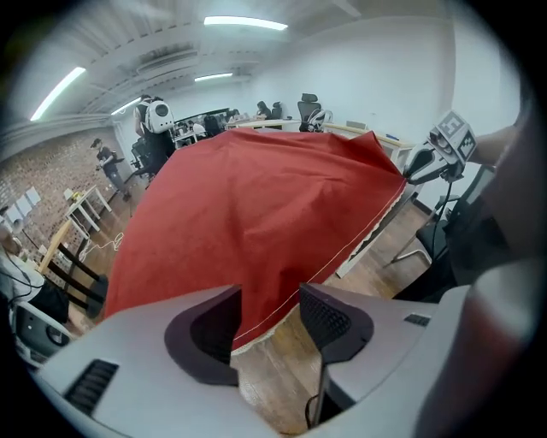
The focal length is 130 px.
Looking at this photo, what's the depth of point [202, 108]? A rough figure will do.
12 ft

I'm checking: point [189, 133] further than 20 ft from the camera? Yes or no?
no

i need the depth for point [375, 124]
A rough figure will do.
4 ft

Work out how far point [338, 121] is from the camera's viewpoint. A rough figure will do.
7 ft

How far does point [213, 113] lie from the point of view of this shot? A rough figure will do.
14 ft

